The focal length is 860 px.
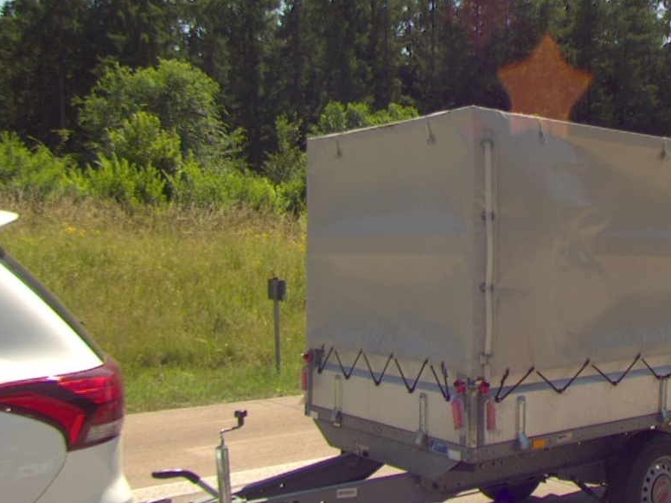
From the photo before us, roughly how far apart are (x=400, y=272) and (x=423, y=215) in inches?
14.3

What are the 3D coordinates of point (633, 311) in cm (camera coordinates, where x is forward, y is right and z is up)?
(401, 145, -28)

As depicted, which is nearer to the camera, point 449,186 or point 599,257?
point 599,257

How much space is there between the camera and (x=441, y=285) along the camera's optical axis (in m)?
4.58

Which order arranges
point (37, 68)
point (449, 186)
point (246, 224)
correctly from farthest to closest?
point (37, 68) → point (449, 186) → point (246, 224)

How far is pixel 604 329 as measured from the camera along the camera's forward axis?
150 inches

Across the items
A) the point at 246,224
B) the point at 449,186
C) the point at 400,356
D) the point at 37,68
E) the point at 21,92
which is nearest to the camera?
the point at 246,224

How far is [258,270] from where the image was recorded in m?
3.01

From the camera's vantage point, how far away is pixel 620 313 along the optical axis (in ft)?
12.8

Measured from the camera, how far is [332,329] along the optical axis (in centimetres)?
310

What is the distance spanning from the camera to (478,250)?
167 inches

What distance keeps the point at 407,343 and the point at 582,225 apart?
1393 mm

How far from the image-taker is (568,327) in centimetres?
372

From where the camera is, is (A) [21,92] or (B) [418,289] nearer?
(B) [418,289]

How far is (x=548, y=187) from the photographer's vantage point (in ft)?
12.5

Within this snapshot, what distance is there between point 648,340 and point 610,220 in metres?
0.66

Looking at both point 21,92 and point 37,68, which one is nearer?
point 37,68

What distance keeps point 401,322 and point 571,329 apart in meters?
1.29

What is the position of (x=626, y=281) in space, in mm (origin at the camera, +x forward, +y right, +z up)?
(3951, 1391, -136)

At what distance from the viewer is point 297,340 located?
3.43m

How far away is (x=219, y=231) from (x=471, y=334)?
5.76 feet

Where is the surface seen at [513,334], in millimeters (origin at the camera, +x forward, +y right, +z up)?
(4019, 850, -381)

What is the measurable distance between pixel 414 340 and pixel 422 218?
0.65 m
